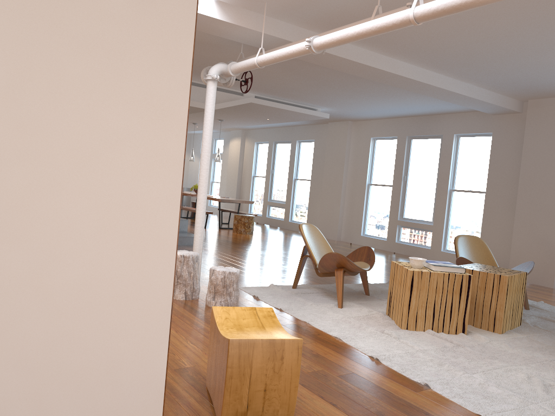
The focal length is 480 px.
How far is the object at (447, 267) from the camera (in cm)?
424.8
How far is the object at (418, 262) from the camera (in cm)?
418.2
